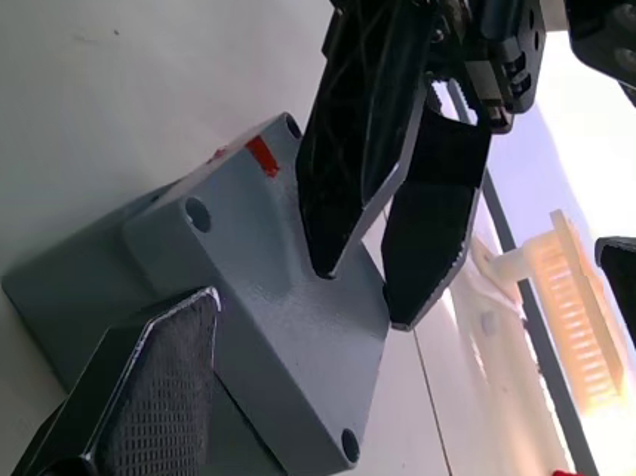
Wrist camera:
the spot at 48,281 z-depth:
123 mm
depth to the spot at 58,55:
171 mm
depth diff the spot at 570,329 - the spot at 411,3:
384 mm
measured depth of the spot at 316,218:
139 mm
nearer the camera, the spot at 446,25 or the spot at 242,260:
The spot at 242,260
